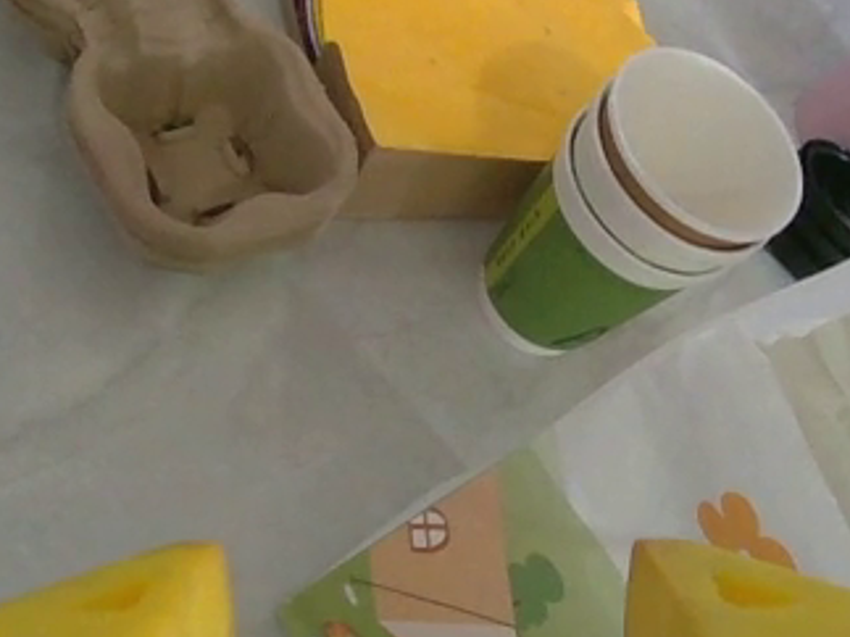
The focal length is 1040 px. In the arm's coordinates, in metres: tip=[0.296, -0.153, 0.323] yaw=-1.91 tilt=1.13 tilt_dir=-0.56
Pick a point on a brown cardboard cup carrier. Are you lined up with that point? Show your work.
Brown cardboard cup carrier: pixel (148, 46)
Going straight down, the gripper lands: below the image
Error right in the image ~ -0.015 m
Error up in the image ~ 0.273 m
Image right, in the arm's axes = (cos(yaw), sin(yaw)) = (cos(-1.91), sin(-1.91)) = (-0.333, -0.943)
Image up, in the arm's axes = (-sin(yaw), cos(yaw)) = (0.943, -0.333)
Move = error right * image right + error up * image up = -0.015 * (-0.333, -0.943) + 0.273 * (0.943, -0.333) = (0.262, -0.077) m
New position = tip + move = (0.296, -0.153) + (0.262, -0.077) = (0.558, -0.230) m
Length of the move = sqrt(0.262**2 + (-0.077)**2) = 0.273 m
Lined up (within 0.02 m)? 0.273 >= 0.02, so no
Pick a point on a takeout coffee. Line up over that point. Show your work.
Takeout coffee: pixel (632, 217)
Going straight down, the gripper lands: below the image
Error right in the image ~ 0.163 m
Error up in the image ~ 0.196 m
Image right, in the arm's axes = (cos(yaw), sin(yaw)) = (cos(-1.91), sin(-1.91)) = (-0.333, -0.943)
Image up, in the arm's axes = (-sin(yaw), cos(yaw)) = (0.943, -0.333)
Move = error right * image right + error up * image up = 0.163 * (-0.333, -0.943) + 0.196 * (0.943, -0.333) = (0.131, -0.219) m
New position = tip + move = (0.296, -0.153) + (0.131, -0.219) = (0.427, -0.372) m
Length of the move = sqrt(0.131**2 + (-0.219)**2) = 0.255 m
Lined up already (within 0.02 m)? 0.255 >= 0.02, so no
